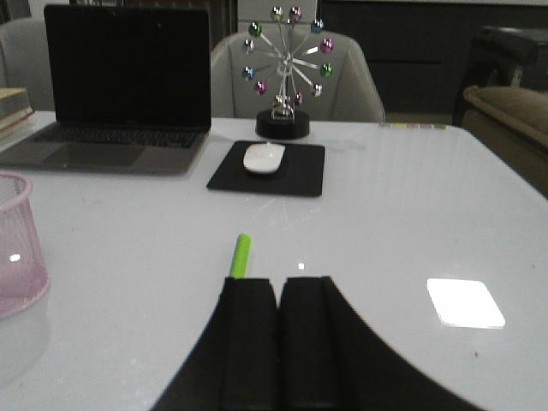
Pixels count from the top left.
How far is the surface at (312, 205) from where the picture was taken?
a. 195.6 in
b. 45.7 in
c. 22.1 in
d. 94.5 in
c
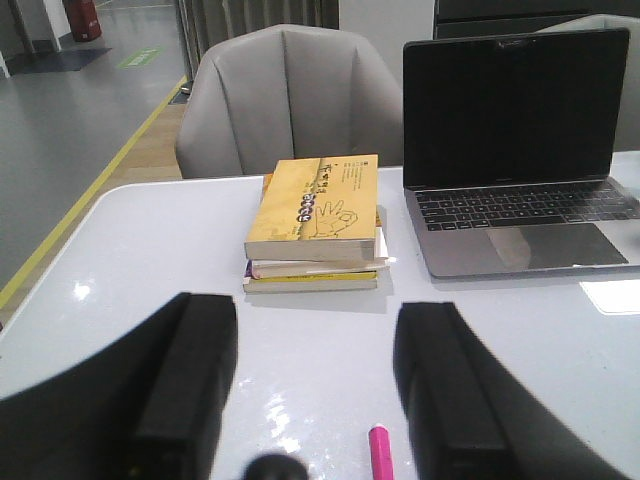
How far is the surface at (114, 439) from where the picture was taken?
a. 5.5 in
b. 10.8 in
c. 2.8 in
c
